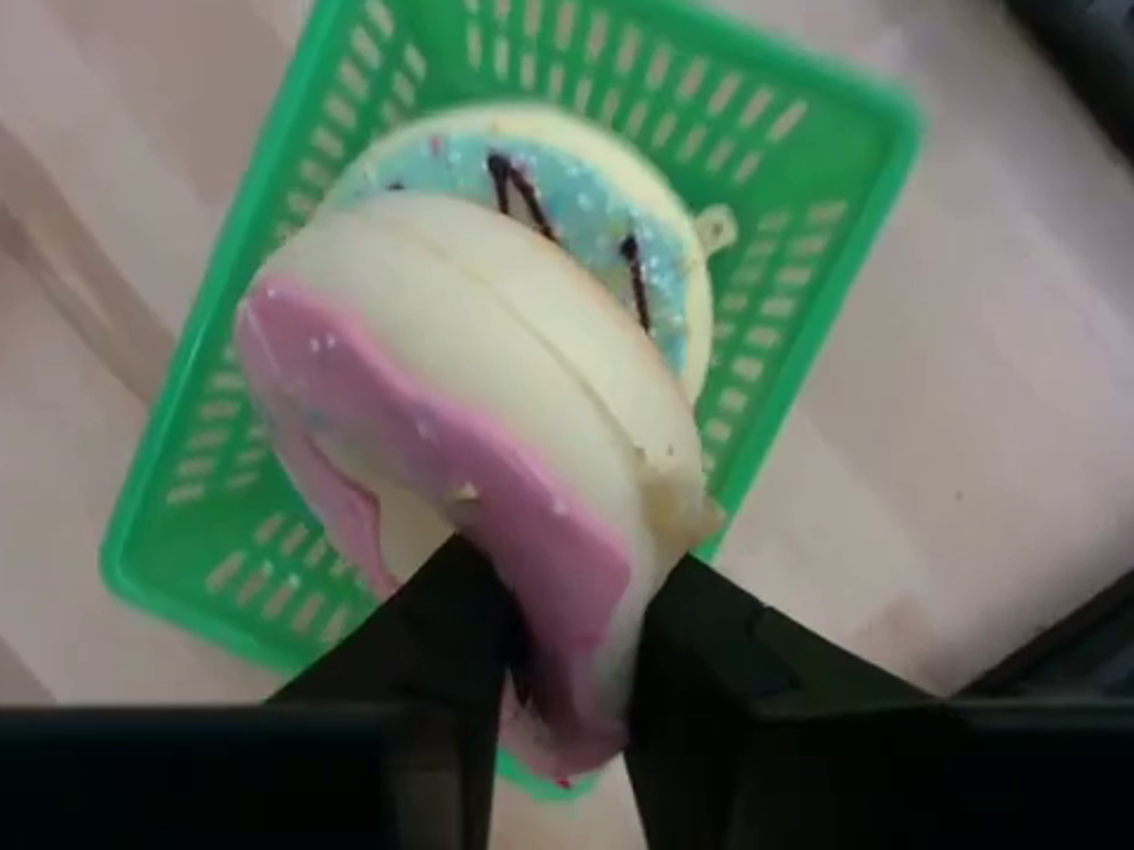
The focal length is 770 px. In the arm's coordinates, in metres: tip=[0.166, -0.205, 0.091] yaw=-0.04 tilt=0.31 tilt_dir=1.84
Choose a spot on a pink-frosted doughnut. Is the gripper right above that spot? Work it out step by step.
Pink-frosted doughnut: at (473, 449)
Where the gripper would land: (563, 549)
Offset right in the picture ≈ -0.009 m
Offset up in the picture ≈ 0.018 m
Picture right, in the arm's axes = (cos(yaw), sin(yaw)) = (cos(-0.04), sin(-0.04)) = (0.999, -0.040)
Picture up, in the arm's axes = (-sin(yaw), cos(yaw)) = (0.040, 0.999)
Move = offset right * picture right + offset up * picture up = -0.009 * (0.999, -0.040) + 0.018 * (0.040, 0.999) = (-0.008, 0.018) m
Goal = tip + move = (0.166, -0.205) + (-0.008, 0.018) = (0.158, -0.187) m
Distance to move = sqrt((-0.008)^2 + 0.018^2) = 0.01970 m
Lined up (within 0.02 m)? 0.01970 < 0.02, so yes
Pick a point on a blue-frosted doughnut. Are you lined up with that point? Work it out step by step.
Blue-frosted doughnut: at (518, 175)
Where the gripper would land: (563, 549)
Offset right in the picture ≈ -0.009 m
Offset up in the picture ≈ 0.061 m
Picture right, in the arm's axes = (cos(yaw), sin(yaw)) = (cos(-0.04), sin(-0.04)) = (0.999, -0.040)
Picture up, in the arm's axes = (-sin(yaw), cos(yaw)) = (0.040, 0.999)
Move = offset right * picture right + offset up * picture up = -0.009 * (0.999, -0.040) + 0.061 * (0.040, 0.999) = (-0.007, 0.061) m
Goal = tip + move = (0.166, -0.205) + (-0.007, 0.061) = (0.159, -0.144) m
Distance to move = sqrt((-0.007)^2 + 0.061^2) = 0.061 m
Lined up (within 0.02 m)? 0.061 >= 0.02, so no
